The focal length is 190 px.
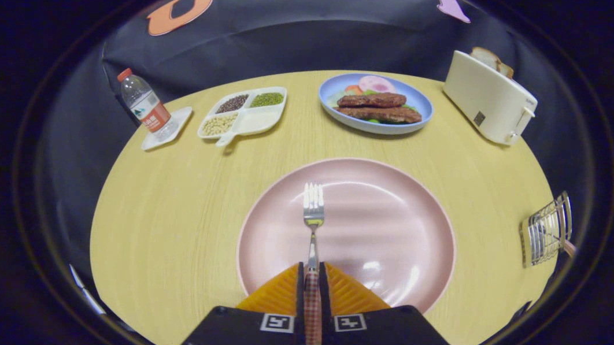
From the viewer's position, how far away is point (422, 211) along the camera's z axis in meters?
0.17

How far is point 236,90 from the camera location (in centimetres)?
42.2

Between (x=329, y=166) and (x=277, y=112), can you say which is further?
(x=277, y=112)

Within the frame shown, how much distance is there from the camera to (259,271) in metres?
0.14

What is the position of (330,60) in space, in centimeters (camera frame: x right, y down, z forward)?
(7.0, -42.9, 50.4)

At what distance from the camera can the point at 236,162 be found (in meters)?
0.25

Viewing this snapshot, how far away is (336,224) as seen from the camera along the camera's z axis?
0.583 feet

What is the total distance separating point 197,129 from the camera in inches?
12.80

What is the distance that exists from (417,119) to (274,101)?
0.25 m

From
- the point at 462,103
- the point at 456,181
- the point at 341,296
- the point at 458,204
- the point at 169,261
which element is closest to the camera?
the point at 341,296

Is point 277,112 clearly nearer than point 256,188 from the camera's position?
No

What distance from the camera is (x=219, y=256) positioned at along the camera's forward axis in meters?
0.17

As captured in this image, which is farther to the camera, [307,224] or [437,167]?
[437,167]

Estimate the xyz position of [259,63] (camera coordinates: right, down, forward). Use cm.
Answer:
(-16.3, -42.2, 50.3)

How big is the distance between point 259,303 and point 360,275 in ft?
0.35

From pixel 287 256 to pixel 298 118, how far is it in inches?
9.65

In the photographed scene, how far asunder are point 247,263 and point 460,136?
16.16 inches

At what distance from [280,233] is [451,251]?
0.17m

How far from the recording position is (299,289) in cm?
9.1

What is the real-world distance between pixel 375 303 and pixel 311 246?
9.7 centimetres

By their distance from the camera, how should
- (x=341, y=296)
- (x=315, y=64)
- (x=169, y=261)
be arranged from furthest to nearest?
(x=315, y=64), (x=169, y=261), (x=341, y=296)

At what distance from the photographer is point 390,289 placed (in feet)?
0.41

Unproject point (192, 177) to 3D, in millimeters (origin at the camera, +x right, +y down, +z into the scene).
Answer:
(-172, 4, 243)
